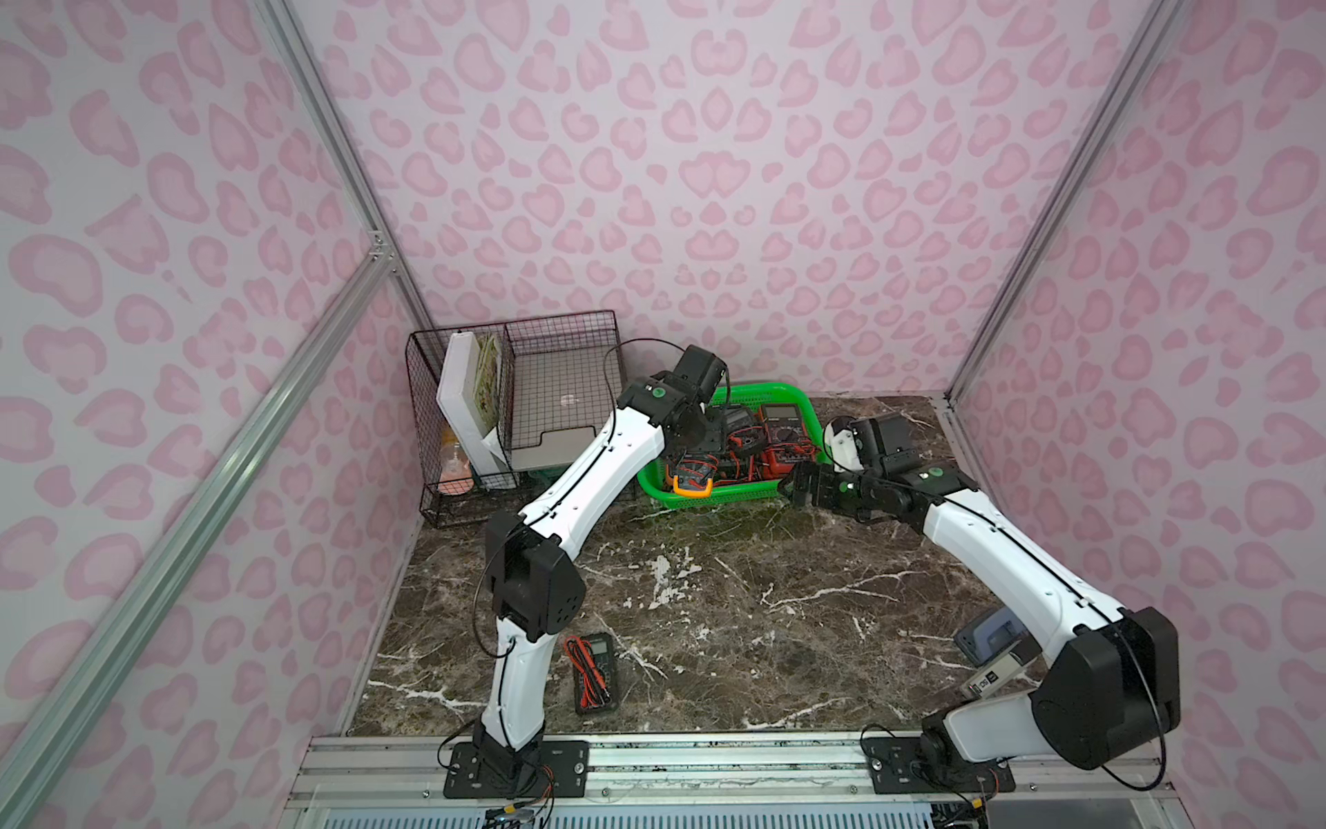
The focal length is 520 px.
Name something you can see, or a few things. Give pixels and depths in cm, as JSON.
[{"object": "green multimeter", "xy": [746, 436], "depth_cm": 97.7}, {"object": "black wire basket", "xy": [487, 402], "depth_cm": 97.6}]
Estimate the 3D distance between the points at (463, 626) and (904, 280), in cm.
105.9
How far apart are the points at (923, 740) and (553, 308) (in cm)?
97.9
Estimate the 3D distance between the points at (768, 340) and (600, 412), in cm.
44.1
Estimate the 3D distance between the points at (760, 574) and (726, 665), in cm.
17.4
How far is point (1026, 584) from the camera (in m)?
0.473
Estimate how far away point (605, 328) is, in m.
1.080
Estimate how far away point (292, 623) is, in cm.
75.2
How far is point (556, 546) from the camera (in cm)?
50.8
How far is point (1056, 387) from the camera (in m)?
0.952
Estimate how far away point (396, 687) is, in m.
0.830
